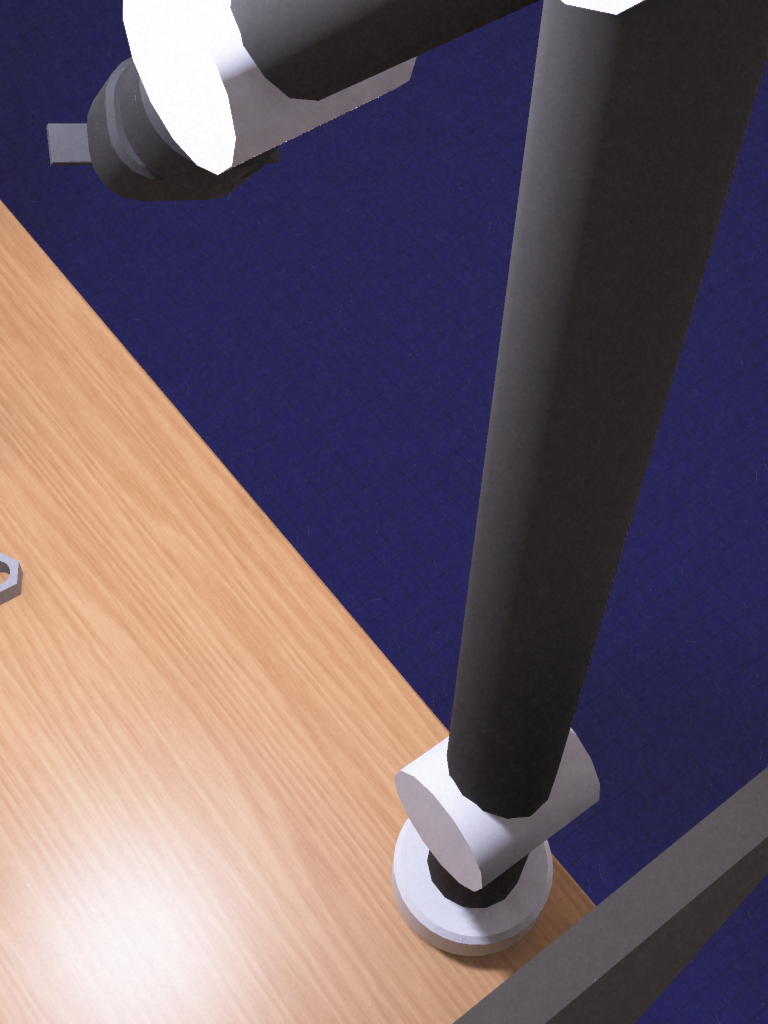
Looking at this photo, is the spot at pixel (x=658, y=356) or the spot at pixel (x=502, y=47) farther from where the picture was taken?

the spot at pixel (x=502, y=47)

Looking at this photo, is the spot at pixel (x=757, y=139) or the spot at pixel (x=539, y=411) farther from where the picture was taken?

the spot at pixel (x=757, y=139)

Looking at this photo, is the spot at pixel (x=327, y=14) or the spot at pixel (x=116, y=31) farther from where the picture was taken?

the spot at pixel (x=116, y=31)

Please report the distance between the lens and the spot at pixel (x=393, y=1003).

88.1 cm

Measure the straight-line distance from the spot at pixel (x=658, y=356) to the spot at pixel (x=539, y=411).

4.6 cm

